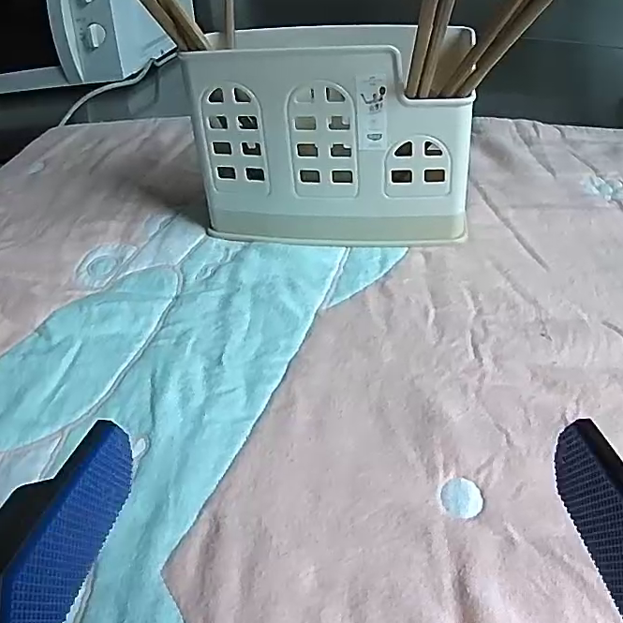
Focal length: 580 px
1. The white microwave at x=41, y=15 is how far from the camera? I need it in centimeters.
78.6 cm
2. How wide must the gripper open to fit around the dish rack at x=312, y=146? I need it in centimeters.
18.8 cm
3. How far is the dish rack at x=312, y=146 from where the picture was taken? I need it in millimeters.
375 mm
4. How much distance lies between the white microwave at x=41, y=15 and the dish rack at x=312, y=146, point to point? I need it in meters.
0.707 m
